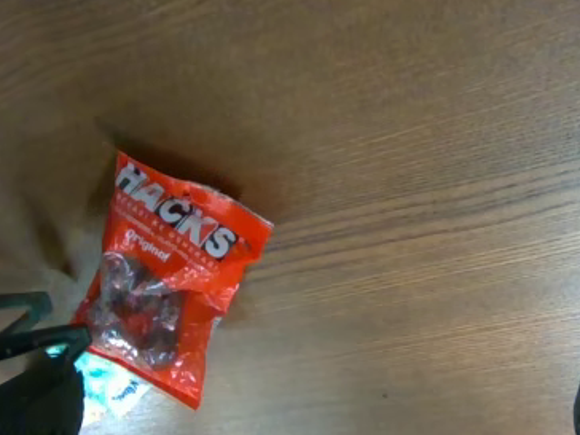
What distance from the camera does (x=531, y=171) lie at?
284 mm

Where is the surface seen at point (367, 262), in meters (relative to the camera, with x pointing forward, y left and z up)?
(0.331, -0.050, -0.028)

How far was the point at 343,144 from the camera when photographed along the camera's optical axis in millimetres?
306

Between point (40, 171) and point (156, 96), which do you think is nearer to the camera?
point (156, 96)

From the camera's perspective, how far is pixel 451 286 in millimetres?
322

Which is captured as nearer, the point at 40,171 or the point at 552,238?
the point at 552,238

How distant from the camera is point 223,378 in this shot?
0.40m

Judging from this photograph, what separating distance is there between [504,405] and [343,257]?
0.498ft

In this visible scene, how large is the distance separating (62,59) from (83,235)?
0.398 ft

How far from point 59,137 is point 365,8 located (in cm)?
21.8

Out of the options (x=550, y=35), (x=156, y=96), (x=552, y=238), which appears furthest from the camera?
(x=156, y=96)

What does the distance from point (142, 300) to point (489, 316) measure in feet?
0.74

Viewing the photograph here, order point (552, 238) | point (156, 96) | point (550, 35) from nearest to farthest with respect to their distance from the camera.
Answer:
point (550, 35), point (552, 238), point (156, 96)

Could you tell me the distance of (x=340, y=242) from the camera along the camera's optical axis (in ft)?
1.08

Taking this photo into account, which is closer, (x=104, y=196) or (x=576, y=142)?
(x=576, y=142)

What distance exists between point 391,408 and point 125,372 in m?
0.19

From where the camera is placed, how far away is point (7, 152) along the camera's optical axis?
368 mm

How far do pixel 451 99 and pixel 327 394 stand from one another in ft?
0.74

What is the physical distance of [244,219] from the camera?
323mm

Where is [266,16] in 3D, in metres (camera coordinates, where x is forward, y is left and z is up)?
(0.290, 0.013, 0.114)

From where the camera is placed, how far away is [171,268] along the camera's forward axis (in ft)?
1.10

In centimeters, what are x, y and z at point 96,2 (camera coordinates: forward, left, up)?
(31.2, 11.5, 12.9)

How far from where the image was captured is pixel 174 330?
0.35m
